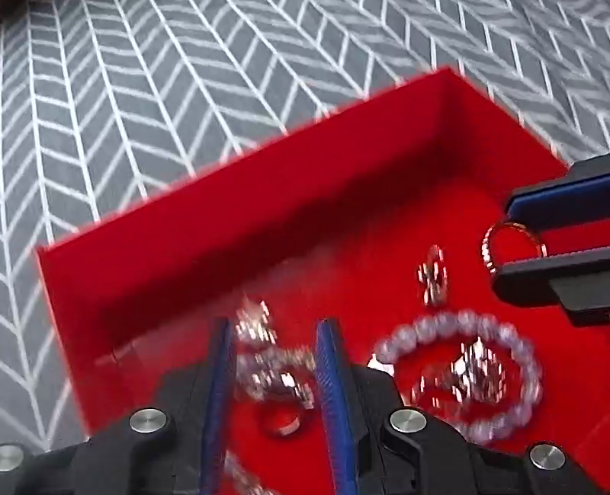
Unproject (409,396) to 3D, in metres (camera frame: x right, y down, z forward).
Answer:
(0.041, 0.059, 0.175)

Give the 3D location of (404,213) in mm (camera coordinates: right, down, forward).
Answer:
(48, -16, 221)

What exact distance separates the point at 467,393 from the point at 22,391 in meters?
0.189

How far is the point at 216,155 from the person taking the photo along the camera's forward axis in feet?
0.806

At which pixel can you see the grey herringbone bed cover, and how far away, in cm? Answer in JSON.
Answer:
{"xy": [41, 136], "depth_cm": 25.9}

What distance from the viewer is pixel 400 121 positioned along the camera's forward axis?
8.28 inches

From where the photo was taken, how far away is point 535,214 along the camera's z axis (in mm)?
133

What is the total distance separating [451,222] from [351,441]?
0.160 meters

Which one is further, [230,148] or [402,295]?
[230,148]

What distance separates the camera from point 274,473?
16.3cm

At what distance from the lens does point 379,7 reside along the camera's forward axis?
0.321m

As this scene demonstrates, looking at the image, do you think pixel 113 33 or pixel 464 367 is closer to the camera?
pixel 464 367

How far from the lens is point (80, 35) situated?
0.318m

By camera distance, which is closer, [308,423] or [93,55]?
[308,423]

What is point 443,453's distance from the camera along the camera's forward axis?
0.237 feet

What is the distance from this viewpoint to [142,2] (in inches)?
13.31

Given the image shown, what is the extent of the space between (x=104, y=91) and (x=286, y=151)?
0.167m

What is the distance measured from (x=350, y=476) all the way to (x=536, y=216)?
0.326ft

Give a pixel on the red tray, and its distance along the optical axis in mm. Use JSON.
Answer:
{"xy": [270, 197], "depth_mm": 203}

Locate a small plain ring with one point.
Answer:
(281, 423)
